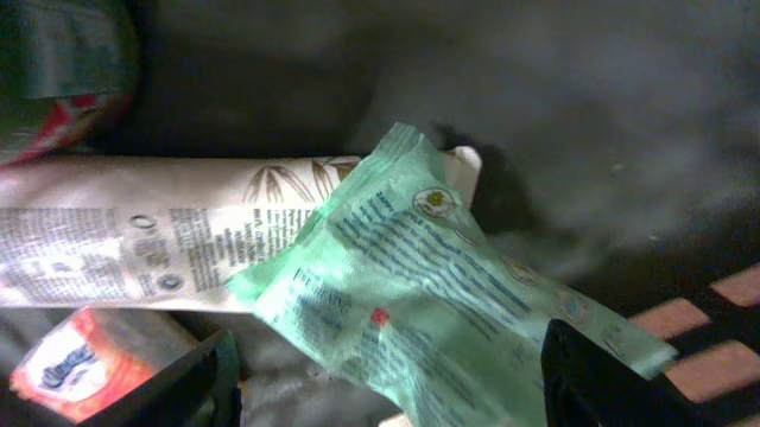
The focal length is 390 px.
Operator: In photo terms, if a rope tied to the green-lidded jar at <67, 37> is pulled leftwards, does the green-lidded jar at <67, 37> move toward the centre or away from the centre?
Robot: away from the centre
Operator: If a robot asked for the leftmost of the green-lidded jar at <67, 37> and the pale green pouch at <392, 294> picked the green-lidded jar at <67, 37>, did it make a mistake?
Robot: no
